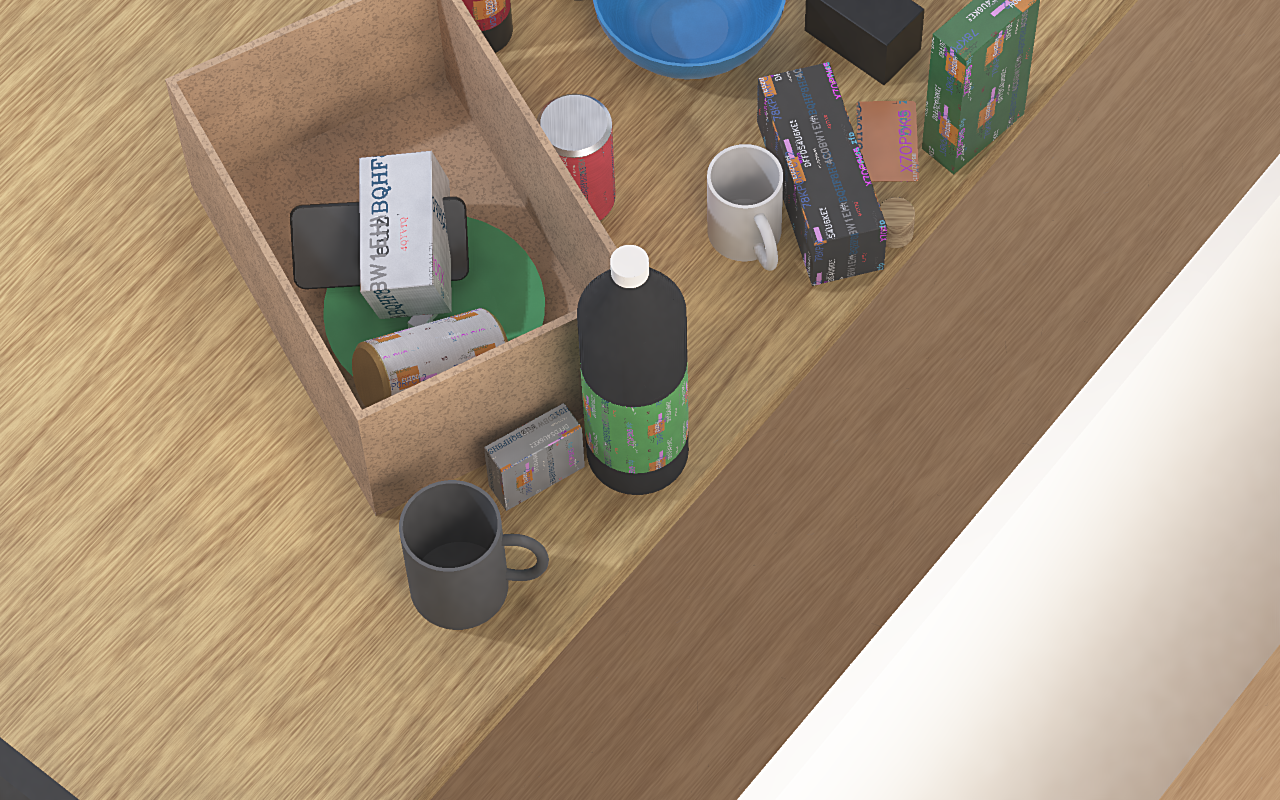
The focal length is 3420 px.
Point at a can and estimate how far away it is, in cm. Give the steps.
Position in the image: (583, 146)
Opposite edges: (560, 96), (614, 183)
Size in pixels = √((614 − 560)² + (183 − 96)²) = 102 px
Actual size ≈ 9.4 cm
Distance from the camera = focal length × actual size ÷ size in pixels = 3420 × 9.4 ÷ 102 = 315.2 cm
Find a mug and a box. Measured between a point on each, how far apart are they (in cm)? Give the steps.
Mug: at (745, 204), depth ≈ 305.6 cm
Box: at (534, 456), depth ≈ 286.4 cm
Gap across the image ≈ 28.7 cm
Depth gap = 305.6 − 286.4 = 19.2 cm
Distance = √(gap across the image² + depth gap²) = √(28.7² + 19.2²) = 34.5 cm
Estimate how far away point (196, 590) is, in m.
2.885
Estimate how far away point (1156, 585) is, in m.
3.009
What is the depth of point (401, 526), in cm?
278.6
